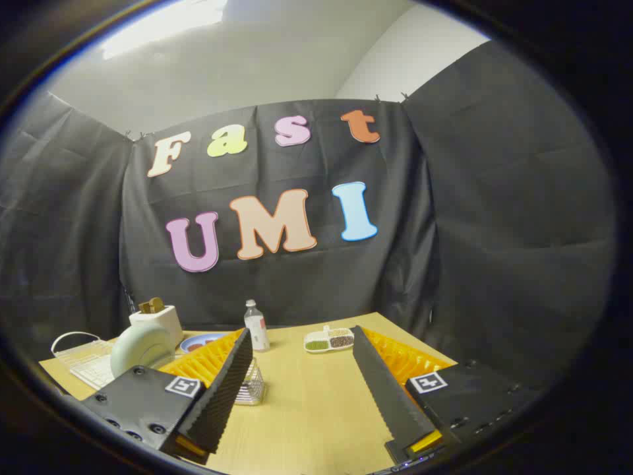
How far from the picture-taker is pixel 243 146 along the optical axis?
1.08 meters

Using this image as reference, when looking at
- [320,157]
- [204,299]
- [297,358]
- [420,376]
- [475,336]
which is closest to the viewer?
[420,376]

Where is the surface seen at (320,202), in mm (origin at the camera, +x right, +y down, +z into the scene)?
(19, -199, 1047)

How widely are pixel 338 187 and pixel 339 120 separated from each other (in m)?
0.54

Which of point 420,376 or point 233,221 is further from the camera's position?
point 233,221

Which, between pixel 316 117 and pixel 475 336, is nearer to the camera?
pixel 475 336

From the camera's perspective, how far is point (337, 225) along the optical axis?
1.03 meters

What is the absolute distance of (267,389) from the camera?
0.36 m

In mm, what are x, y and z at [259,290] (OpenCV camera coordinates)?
(-272, 290, 979)

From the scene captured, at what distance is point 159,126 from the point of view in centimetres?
117.4

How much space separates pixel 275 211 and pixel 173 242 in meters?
0.59

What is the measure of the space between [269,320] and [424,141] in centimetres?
140.2

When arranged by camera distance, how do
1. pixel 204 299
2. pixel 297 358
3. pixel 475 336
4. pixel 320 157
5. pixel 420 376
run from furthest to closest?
pixel 320 157 > pixel 204 299 > pixel 475 336 > pixel 297 358 > pixel 420 376

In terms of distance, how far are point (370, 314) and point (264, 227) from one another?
67.2 centimetres

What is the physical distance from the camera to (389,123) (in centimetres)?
111.9

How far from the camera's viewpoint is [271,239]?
3.299ft

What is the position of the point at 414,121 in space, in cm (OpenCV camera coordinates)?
(62.3, -84.6, 106.9)

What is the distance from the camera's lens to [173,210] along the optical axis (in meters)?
0.99

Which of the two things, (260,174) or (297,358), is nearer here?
(297,358)

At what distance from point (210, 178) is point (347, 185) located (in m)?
0.73

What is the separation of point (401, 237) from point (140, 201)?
149.1 cm

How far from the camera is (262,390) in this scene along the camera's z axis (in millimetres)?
351

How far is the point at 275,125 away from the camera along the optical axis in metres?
1.11
